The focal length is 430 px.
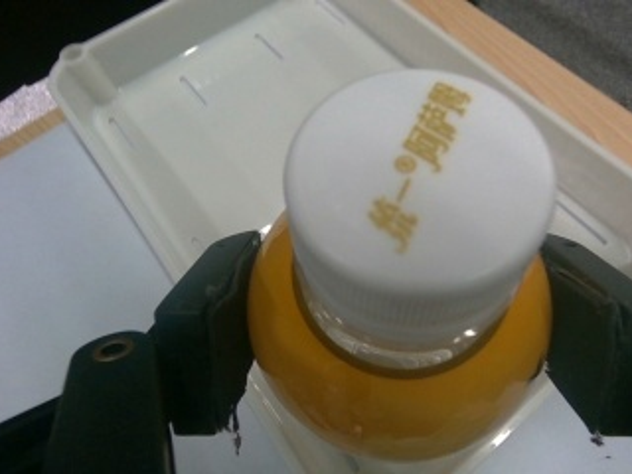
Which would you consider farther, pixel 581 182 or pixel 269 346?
pixel 581 182

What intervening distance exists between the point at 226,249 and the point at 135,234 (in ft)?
0.621

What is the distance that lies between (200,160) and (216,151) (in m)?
0.012

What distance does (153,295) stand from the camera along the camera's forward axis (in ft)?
0.799

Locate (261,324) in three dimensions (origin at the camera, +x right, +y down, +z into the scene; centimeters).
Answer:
(-1.0, 1.7, 8.2)

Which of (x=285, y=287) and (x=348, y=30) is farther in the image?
(x=348, y=30)

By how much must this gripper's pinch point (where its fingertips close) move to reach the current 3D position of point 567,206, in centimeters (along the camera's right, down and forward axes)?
(12.4, -2.6, 11.9)

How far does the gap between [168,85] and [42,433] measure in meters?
0.281

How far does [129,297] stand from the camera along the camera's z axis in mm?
245

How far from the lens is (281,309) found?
7.9cm

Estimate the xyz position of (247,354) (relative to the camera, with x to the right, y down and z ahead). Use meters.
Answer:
(-0.013, 0.024, 0.088)

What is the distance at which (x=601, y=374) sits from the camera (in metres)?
0.069

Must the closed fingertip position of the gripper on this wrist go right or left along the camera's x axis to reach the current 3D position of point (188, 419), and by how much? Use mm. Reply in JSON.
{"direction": "left", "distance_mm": 41}

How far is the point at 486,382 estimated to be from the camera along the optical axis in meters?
0.071

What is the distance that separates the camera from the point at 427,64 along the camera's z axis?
0.273 metres

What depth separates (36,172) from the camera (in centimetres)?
28.9

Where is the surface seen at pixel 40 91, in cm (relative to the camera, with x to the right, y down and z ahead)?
(-79.0, -41.9, 130.3)

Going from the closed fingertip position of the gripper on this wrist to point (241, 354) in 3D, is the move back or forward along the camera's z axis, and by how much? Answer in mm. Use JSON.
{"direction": "back", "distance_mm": 26}

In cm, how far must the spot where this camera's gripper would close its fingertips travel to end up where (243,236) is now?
3.8

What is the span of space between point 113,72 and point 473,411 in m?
0.311

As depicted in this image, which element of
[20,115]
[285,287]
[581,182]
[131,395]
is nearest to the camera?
[131,395]

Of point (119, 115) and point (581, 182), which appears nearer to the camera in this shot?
point (581, 182)

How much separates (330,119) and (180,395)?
0.170ft

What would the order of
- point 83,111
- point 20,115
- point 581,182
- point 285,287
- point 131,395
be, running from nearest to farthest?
point 131,395
point 285,287
point 581,182
point 83,111
point 20,115

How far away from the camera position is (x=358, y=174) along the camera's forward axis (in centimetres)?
5.6

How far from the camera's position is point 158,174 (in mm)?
276

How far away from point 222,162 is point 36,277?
12.3 centimetres
